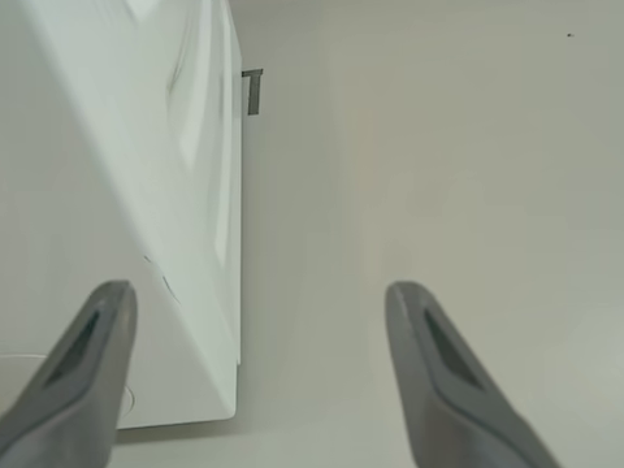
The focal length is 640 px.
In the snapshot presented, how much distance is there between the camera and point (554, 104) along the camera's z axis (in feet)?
2.195

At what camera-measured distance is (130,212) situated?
276 millimetres

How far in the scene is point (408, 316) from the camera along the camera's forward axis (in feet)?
0.357

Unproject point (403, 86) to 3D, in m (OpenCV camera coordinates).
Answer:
(0.093, -0.158, 0.720)

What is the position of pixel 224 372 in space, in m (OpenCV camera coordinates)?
(-0.060, 0.092, 0.413)

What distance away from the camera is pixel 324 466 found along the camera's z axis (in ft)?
1.401

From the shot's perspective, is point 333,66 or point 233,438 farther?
point 333,66

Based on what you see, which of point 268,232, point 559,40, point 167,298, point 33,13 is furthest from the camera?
point 559,40

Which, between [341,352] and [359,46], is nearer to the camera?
[341,352]

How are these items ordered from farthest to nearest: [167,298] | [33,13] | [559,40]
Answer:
[559,40] → [167,298] → [33,13]

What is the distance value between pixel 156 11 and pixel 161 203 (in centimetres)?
12.4

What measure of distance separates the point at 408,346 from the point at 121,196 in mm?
194

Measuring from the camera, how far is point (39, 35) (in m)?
0.210

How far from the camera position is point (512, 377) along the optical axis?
18.20 inches

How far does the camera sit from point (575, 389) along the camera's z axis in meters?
0.450

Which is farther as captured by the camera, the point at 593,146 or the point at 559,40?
the point at 559,40

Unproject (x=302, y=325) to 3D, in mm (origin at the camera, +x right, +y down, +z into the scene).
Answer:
(-11, 74, 512)

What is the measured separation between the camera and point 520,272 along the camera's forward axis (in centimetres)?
52.8

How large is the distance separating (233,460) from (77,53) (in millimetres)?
306

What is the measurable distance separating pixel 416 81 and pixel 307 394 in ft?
1.308

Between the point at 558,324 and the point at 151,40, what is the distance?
34.9cm

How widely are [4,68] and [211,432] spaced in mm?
314

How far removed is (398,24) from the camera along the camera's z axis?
81.3 cm
